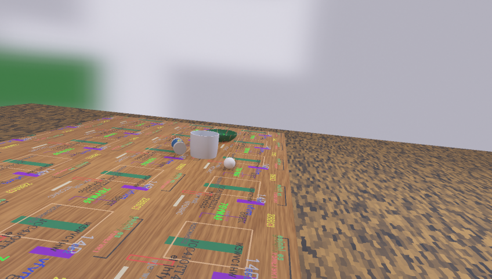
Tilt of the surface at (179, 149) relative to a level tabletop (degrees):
90
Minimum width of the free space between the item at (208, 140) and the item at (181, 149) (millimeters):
13
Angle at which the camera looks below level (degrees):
12
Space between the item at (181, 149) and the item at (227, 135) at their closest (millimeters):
182
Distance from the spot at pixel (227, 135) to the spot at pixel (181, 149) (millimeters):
385
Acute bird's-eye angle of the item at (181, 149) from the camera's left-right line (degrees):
69
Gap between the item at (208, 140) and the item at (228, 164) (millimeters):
93
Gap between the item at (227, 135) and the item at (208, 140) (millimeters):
168
